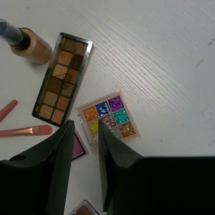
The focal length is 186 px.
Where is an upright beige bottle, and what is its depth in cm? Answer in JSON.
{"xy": [29, 45], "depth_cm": 22.6}
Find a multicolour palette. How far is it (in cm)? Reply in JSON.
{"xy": [107, 116], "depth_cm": 25.7}
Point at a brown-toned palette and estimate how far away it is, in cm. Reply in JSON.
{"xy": [62, 78], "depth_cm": 26.8}
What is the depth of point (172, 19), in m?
0.248
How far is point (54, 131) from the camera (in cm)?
27.5
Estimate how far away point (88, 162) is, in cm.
26.6
